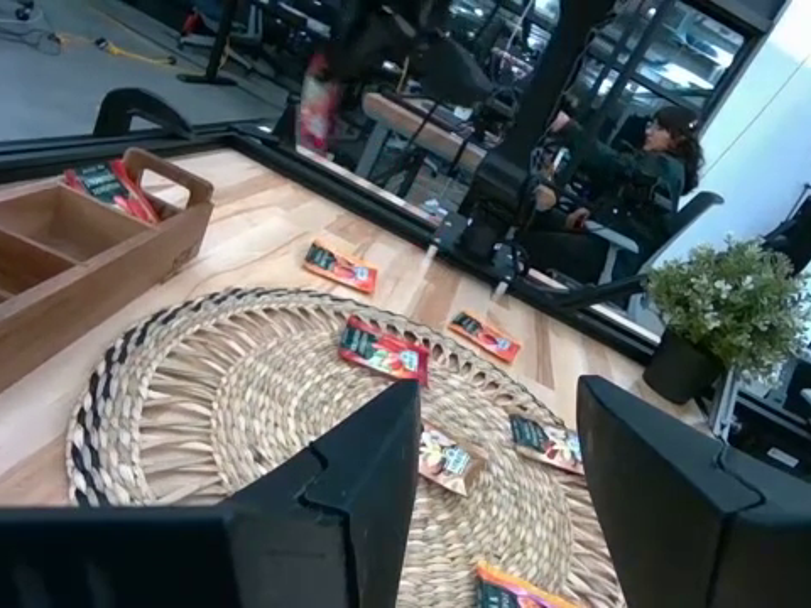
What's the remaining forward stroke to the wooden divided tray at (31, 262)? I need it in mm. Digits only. 197
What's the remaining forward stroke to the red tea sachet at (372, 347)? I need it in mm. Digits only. 315
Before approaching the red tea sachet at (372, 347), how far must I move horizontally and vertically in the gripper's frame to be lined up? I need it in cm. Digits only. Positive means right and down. (-7.7, 12.7)
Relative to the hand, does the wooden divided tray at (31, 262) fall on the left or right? left
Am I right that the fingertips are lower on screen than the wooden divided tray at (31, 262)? yes
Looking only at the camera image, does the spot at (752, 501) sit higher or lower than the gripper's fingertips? lower
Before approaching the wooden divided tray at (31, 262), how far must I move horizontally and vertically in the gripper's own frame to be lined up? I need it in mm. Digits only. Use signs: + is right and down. (-247, 24)
